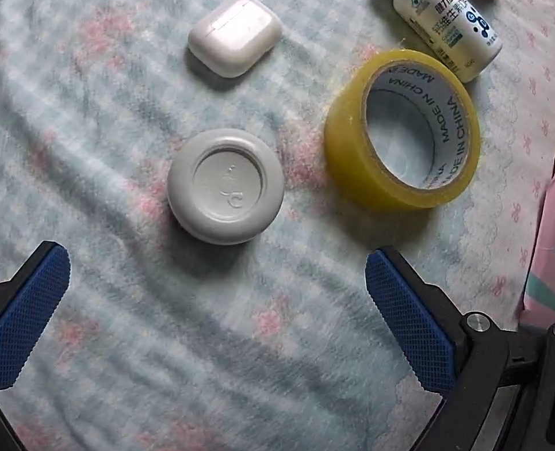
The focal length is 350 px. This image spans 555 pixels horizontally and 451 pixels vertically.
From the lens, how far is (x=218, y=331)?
190mm

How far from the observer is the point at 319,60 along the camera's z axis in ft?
0.701

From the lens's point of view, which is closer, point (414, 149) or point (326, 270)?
point (326, 270)

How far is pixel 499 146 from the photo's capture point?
0.784ft

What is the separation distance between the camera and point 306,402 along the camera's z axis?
198mm

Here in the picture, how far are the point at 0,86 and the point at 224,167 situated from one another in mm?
170

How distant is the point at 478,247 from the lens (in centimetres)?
22.9

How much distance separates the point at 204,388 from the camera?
188 mm

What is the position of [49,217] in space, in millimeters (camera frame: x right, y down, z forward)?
(-130, 1, 175)

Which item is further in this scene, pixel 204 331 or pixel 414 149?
pixel 414 149

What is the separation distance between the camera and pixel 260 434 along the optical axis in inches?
7.52

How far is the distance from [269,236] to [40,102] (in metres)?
0.164

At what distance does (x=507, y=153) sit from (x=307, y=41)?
18.5 cm

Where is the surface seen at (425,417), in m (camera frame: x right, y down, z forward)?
(0.109, 0.142, 0.212)

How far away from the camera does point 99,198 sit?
180mm

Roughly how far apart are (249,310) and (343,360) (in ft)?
0.217

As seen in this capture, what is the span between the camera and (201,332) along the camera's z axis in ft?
0.619

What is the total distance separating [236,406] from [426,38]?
0.273 m

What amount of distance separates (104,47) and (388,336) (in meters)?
0.258

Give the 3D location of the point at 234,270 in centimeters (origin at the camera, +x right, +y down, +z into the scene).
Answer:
(-2.3, 2.5, 19.4)

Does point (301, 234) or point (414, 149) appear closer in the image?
point (301, 234)
